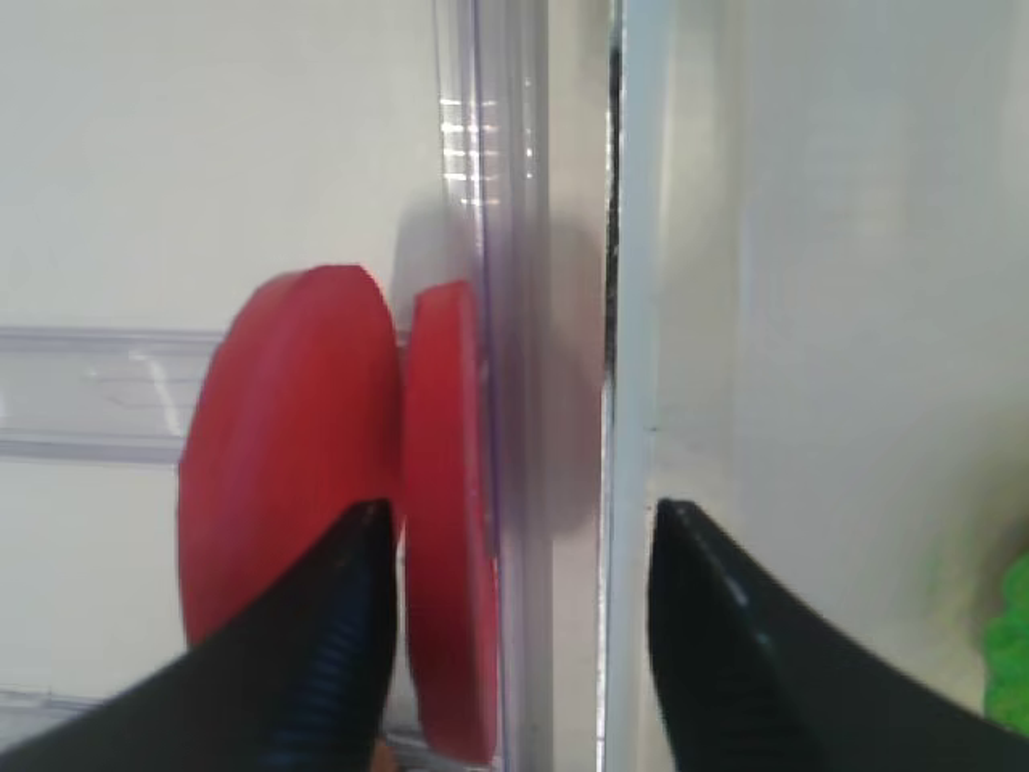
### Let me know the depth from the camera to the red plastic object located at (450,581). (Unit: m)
0.097 metres.

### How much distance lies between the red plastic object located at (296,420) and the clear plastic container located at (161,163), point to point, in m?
Looks like 0.095 metres.

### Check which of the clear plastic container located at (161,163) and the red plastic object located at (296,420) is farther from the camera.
The clear plastic container, I'd say.

